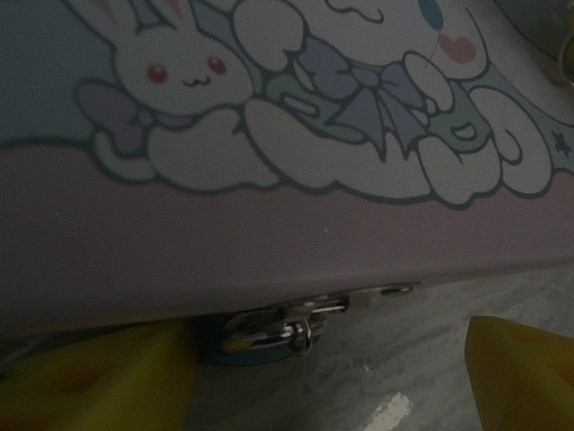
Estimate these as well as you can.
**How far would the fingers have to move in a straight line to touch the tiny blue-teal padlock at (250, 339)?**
18 mm

